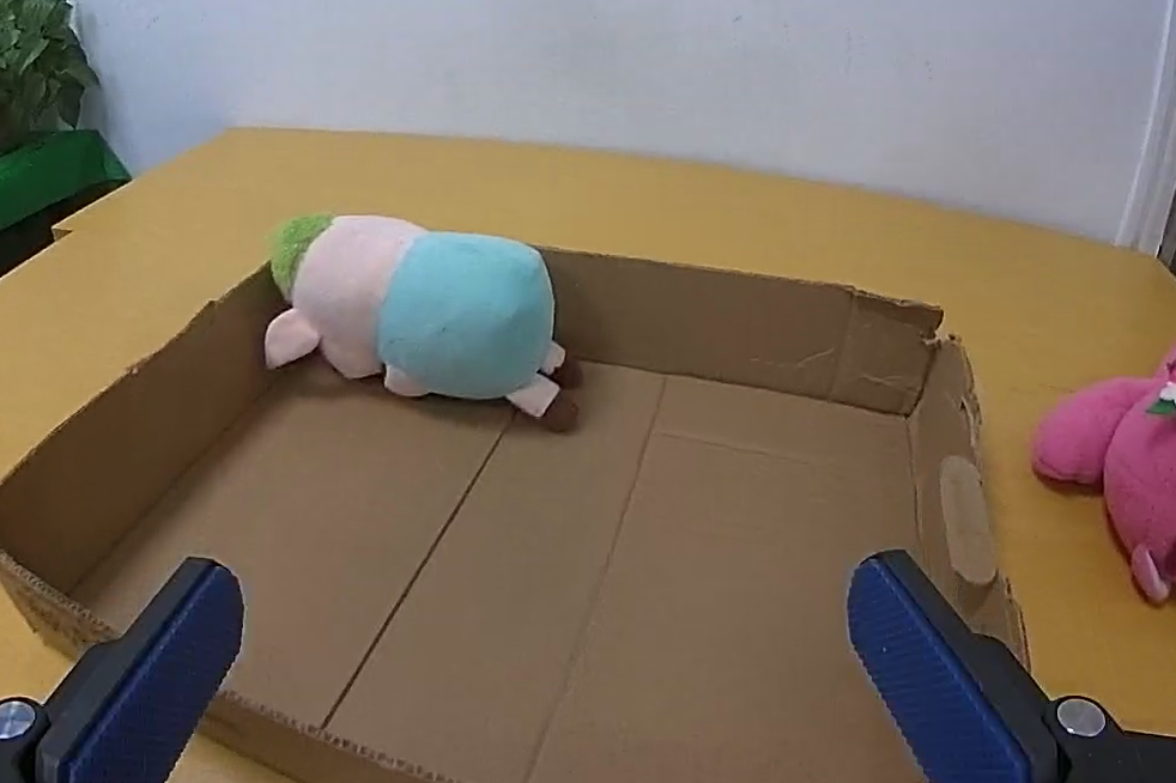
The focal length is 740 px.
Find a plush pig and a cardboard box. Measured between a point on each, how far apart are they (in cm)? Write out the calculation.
Plush pig: pixel (450, 315), depth ≈ 41.2 cm
Cardboard box: pixel (576, 650), depth ≈ 31.2 cm
Offset in the image plane ≈ 16.8 cm
Depth offset = 41.2 − 31.2 = 10.0 cm
Straight-line distance = √(offset in the image plane² + depth offset²) = √(16.8² + 10.0²) = 19.6 cm
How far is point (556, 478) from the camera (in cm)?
41.0
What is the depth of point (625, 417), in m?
0.457
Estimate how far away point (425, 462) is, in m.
0.419
